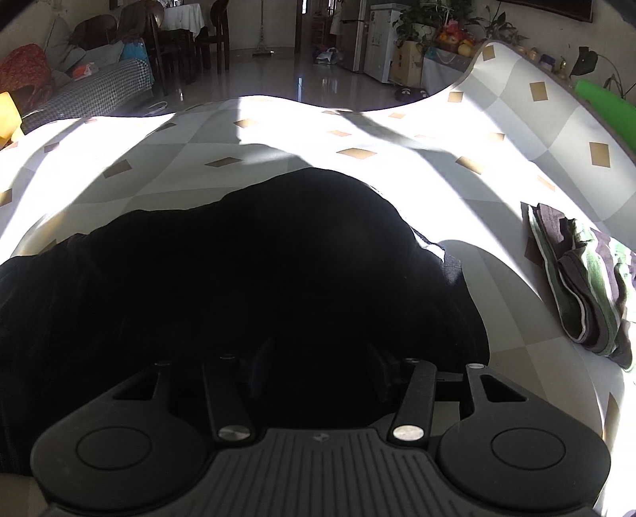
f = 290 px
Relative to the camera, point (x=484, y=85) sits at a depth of 20.9 in.
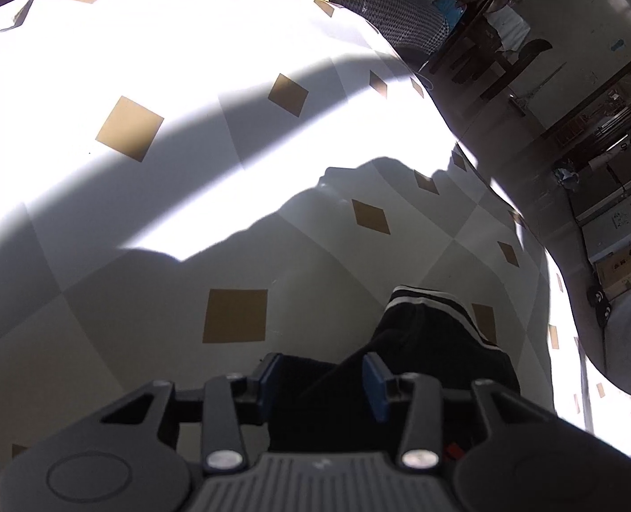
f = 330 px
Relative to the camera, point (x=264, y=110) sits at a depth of 11.7 in.
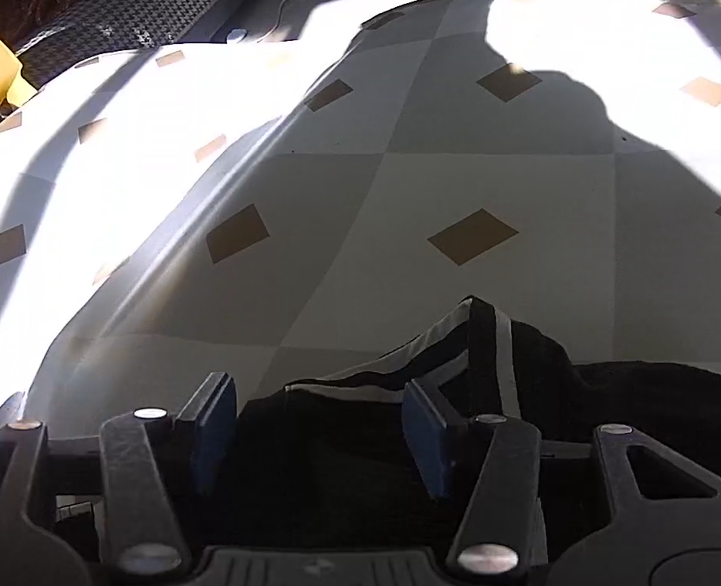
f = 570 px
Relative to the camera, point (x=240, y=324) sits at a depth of 13.4 in.
